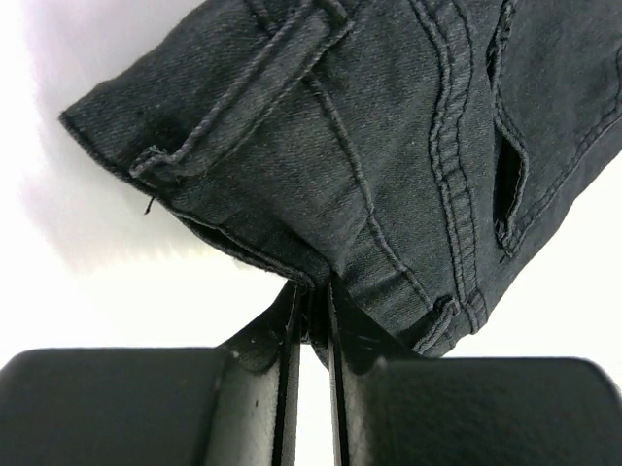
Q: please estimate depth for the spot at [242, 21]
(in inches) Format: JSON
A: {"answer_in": 4.1}
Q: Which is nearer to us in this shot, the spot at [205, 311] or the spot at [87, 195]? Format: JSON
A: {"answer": "spot at [87, 195]"}
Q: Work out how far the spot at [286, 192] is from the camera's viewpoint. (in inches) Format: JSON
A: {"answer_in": 4.9}
